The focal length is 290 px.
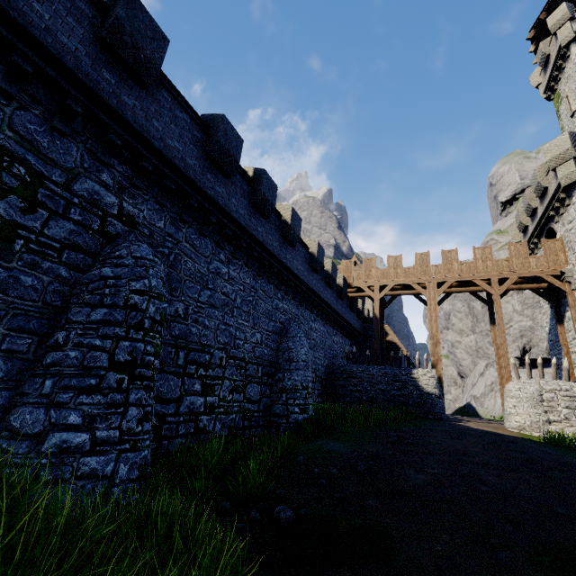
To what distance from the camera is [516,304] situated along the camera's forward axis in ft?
137

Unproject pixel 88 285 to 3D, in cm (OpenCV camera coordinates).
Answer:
(-465, -5, 672)

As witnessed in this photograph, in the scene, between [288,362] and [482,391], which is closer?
[288,362]

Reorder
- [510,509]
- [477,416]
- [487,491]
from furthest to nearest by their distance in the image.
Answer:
1. [477,416]
2. [487,491]
3. [510,509]

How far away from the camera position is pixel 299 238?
16.4 metres

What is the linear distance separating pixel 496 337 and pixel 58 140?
2622 cm

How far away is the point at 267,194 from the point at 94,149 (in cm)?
717

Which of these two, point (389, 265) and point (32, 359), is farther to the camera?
point (389, 265)

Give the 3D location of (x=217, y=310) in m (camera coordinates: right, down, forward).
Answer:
(-2.75, 0.86, 11.21)

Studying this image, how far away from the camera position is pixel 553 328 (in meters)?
21.5

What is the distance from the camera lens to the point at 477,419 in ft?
76.4

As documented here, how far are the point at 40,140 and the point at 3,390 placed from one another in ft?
17.3

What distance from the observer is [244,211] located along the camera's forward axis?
12391 mm

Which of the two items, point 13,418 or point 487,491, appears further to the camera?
point 487,491

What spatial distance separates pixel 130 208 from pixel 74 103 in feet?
8.33

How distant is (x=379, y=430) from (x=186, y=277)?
11042 mm

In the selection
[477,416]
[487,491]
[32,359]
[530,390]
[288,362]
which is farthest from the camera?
[477,416]

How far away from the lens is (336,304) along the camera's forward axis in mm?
23453

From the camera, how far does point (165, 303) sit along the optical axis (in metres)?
7.41

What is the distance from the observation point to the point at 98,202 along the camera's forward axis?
7379mm

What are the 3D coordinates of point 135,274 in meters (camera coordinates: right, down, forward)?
(-3.75, -0.32, 7.08)

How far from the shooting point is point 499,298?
19672 millimetres

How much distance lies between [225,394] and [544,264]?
21.8 meters
